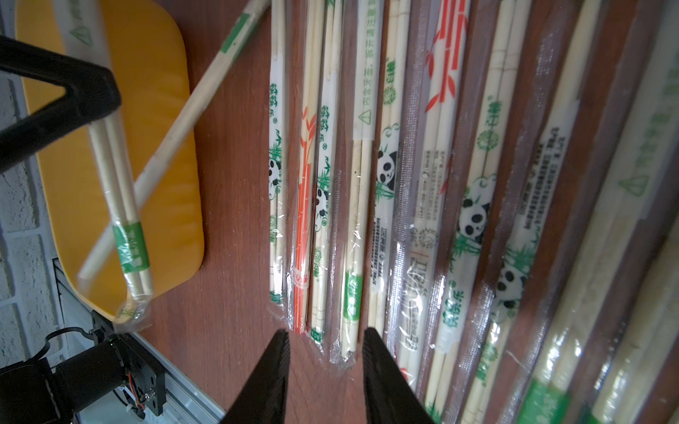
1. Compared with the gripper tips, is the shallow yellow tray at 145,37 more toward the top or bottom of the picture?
top
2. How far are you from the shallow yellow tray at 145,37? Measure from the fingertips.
8.1 inches
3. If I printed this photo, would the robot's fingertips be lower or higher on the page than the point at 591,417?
higher
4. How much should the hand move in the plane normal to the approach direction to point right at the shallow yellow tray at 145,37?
4.8 inches left and 4.4 inches up
